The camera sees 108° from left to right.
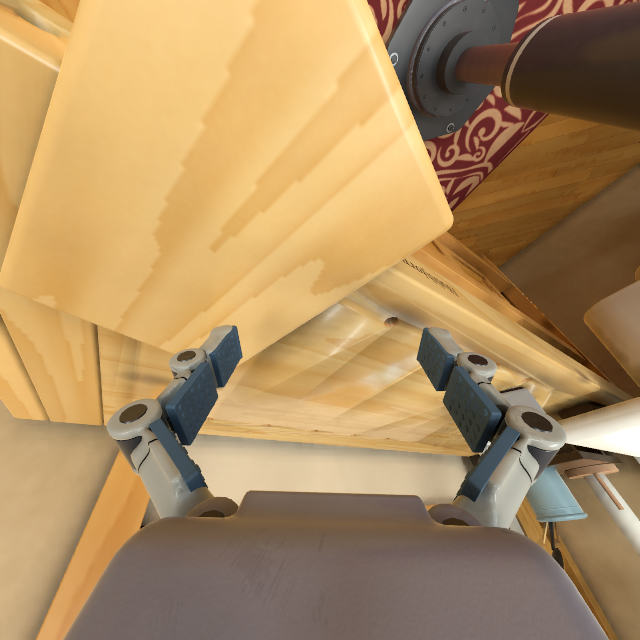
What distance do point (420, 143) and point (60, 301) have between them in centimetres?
25.5

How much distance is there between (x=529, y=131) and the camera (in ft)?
2.84

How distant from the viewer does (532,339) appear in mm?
353

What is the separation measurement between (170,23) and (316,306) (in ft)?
0.51

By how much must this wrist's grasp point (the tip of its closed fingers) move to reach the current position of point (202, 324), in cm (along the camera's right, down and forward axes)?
(-10.5, -0.9, 5.9)

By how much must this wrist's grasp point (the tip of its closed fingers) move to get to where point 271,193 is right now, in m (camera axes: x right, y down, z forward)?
(-0.032, -0.082, -0.012)

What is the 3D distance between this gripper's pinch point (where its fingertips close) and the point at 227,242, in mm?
88

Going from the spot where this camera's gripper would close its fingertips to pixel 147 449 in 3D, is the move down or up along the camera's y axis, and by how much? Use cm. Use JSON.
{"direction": "down", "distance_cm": 2.7}

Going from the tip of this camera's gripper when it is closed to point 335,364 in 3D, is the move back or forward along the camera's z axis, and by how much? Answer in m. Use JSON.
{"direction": "forward", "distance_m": 0.159}

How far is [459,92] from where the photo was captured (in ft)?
2.14

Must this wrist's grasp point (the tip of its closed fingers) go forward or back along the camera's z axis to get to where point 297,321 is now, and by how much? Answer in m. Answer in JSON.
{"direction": "forward", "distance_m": 0.066}

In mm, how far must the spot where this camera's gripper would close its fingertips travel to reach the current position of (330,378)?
198

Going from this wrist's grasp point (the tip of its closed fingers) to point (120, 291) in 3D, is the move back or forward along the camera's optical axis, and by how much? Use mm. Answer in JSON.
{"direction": "forward", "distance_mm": 27}

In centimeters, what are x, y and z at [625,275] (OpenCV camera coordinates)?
(120.8, -17.6, 92.2)

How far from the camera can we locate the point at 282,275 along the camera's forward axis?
168 mm

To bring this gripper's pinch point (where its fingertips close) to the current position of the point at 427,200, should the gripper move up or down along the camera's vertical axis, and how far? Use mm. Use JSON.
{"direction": "up", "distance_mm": 83}

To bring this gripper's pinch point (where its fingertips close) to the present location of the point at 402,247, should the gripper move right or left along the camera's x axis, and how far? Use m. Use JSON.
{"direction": "right", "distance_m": 0.051}

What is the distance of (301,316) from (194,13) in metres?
0.16

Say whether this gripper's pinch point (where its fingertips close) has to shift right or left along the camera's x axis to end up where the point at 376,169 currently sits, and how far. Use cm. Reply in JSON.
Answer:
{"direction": "right", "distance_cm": 2.4}

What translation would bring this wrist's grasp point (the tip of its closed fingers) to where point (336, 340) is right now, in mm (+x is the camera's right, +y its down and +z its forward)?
(13, 10, 122)
